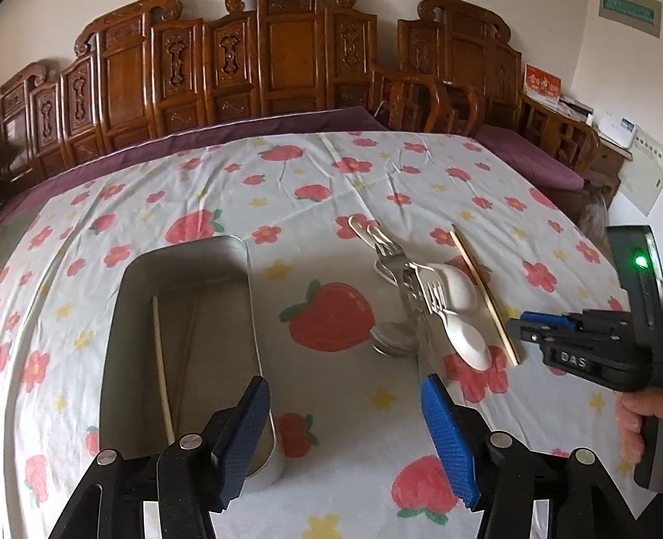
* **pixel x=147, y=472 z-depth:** 6.0cm.
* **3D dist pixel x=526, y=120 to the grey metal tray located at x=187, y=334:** 168.7cm.
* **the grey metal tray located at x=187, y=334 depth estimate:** 25.4cm.
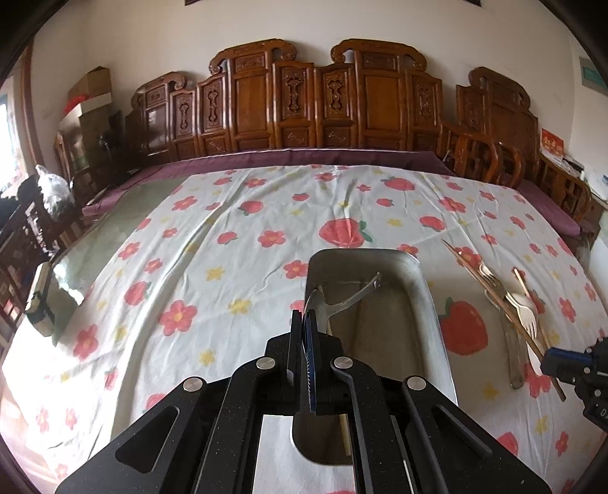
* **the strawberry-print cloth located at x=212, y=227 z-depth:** 40.4cm.
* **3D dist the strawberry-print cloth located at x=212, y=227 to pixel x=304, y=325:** 34.9cm.
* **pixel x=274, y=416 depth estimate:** 17.3cm.
